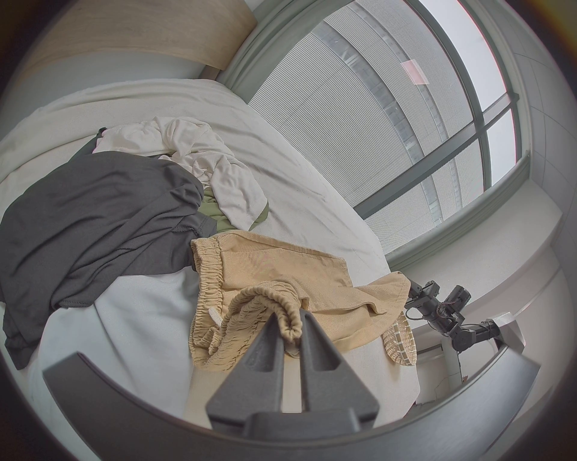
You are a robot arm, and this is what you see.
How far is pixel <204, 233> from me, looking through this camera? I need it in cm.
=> Around 19.9cm.
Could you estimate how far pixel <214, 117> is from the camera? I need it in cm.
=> Around 43.1cm.
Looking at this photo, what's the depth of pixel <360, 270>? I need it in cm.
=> Around 62.3cm.
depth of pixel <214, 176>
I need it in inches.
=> Around 10.3in.
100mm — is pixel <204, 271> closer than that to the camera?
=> No.
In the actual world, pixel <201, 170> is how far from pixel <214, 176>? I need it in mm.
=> Around 26mm.
